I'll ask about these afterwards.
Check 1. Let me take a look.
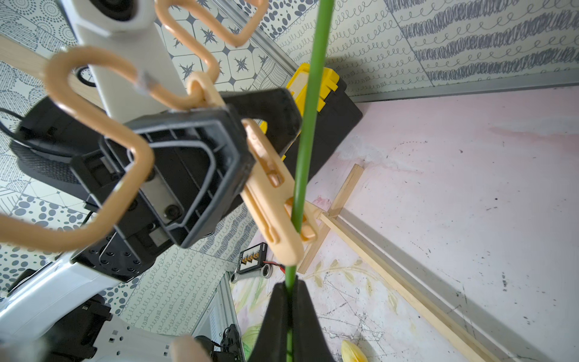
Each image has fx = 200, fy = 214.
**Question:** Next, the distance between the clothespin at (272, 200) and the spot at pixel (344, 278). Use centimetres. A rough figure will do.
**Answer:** About 38cm.

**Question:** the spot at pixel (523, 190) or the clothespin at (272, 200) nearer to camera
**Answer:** Looks like the clothespin at (272, 200).

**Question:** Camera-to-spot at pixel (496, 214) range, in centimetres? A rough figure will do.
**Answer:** About 27cm.

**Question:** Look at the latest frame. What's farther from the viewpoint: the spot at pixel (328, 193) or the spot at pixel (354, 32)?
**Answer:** The spot at pixel (328, 193) is more distant.

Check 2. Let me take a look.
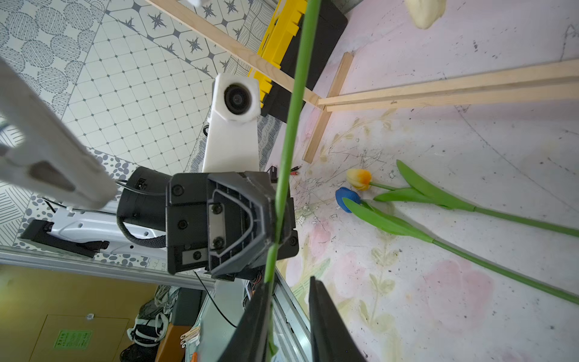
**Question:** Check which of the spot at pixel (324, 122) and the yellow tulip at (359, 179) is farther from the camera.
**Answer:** The spot at pixel (324, 122) is further away.

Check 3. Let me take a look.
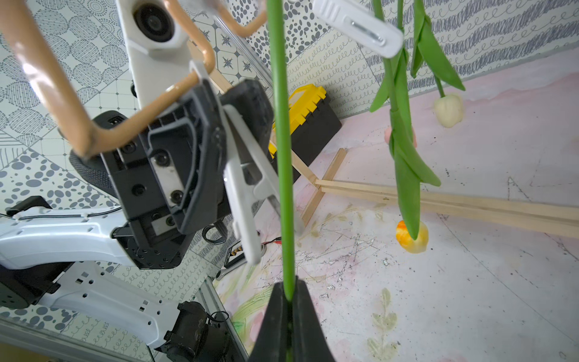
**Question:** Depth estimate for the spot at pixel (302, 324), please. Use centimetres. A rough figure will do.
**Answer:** Looks like 7cm.

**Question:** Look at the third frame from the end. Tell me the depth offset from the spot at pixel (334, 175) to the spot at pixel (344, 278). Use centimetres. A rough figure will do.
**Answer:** That's about -15cm.

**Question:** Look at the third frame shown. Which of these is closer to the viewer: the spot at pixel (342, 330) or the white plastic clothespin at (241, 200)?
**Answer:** The white plastic clothespin at (241, 200) sits closer.

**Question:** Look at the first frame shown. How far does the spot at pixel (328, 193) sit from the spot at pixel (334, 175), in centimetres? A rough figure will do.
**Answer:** I get 5cm.

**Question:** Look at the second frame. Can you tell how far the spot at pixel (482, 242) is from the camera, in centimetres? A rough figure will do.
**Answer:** The spot at pixel (482, 242) sits about 20cm away.

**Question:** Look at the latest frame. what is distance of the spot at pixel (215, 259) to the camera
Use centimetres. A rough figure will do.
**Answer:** Close to 76cm.

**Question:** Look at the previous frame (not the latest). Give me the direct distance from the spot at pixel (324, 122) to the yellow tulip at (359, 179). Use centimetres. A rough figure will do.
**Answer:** Best guess: 23cm.

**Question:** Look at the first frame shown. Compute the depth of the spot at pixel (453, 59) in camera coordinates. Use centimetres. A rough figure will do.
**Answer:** Its depth is about 37cm.

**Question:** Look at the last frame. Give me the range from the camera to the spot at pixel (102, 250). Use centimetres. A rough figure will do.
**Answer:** That's 25cm.

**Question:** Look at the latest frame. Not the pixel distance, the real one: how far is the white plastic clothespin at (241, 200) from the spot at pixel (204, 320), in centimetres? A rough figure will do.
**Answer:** About 49cm, straight-line.

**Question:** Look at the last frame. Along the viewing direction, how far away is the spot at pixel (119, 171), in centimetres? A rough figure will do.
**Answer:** Depth: 12cm.

